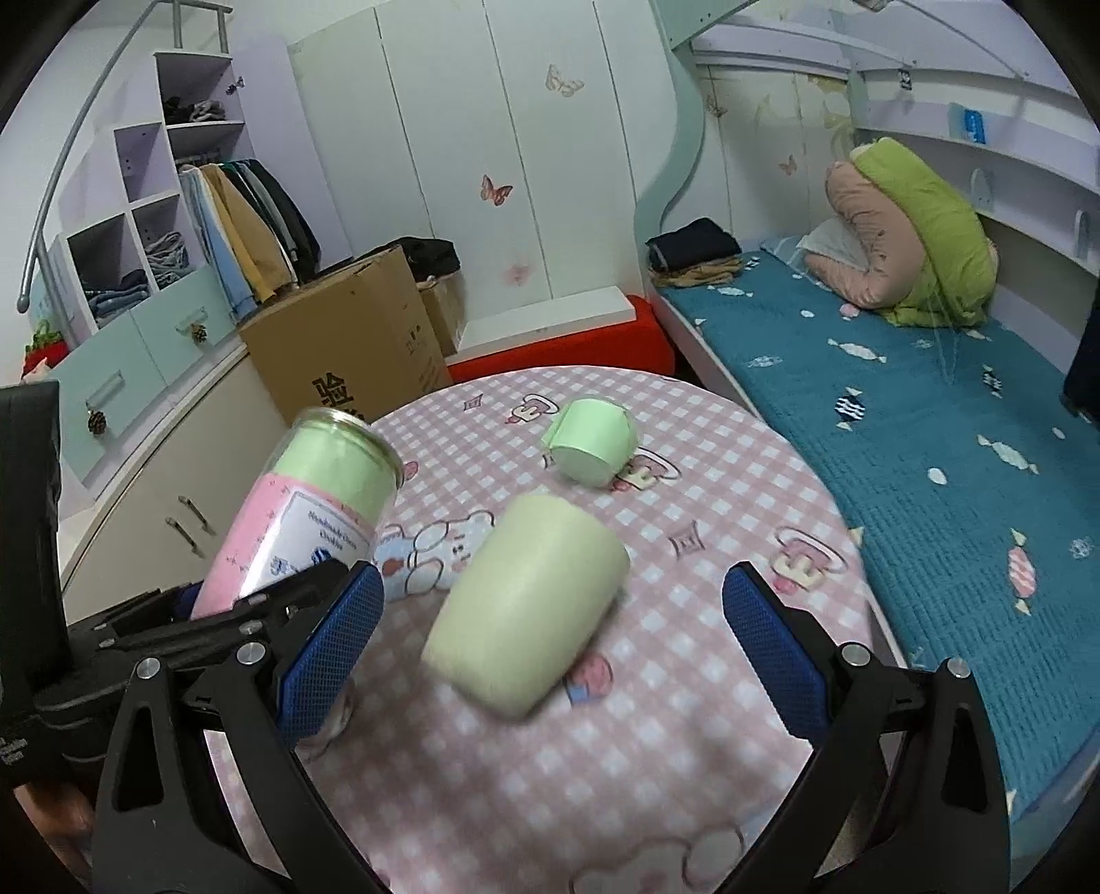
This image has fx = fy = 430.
After rotating this photo by 180 degrees, is the pale green cup at pixel (x=530, y=604) to the left or right of the jar at pixel (x=308, y=509)?
left

If the image's left-right axis were reversed, which side of the jar at pixel (x=308, y=509) would the pale green cup at pixel (x=530, y=604) be on: left or right?
left

If the pale green cup at pixel (x=530, y=604) and the smaller green cup at pixel (x=591, y=448) swapped places, would the pale green cup at pixel (x=530, y=604) end up farther from the camera than it is now?
yes

To bring the camera into contact with one of the smaller green cup at pixel (x=591, y=448) or the pale green cup at pixel (x=530, y=604), which needs less travel?
the pale green cup

